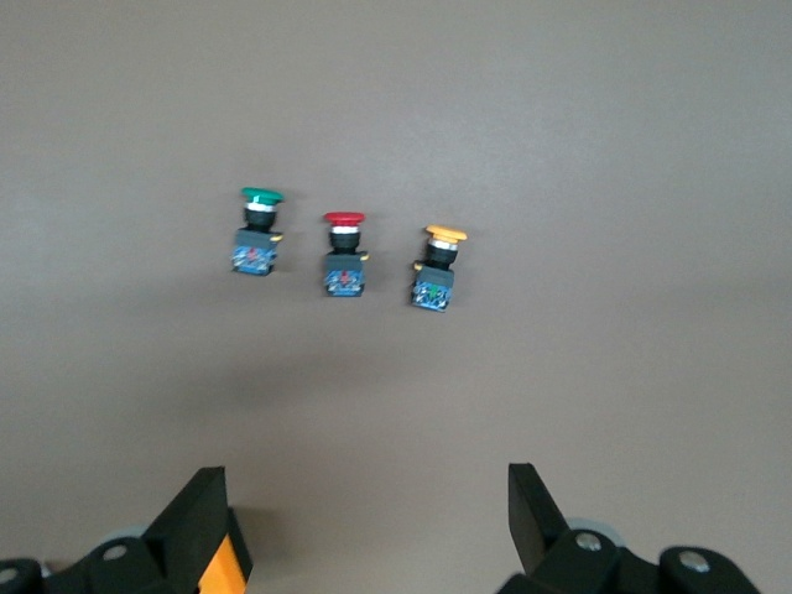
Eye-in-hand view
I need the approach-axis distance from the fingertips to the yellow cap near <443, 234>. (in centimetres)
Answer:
About 29.1 cm
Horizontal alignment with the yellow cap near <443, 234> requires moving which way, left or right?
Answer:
Right
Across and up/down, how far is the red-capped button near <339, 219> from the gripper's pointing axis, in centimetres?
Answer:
4.1 cm to the left; 10.0 cm up
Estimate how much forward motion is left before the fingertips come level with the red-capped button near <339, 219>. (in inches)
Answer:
About 11.3 in
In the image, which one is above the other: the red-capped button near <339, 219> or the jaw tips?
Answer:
The red-capped button near <339, 219>
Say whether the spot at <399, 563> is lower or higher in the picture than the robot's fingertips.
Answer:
Lower
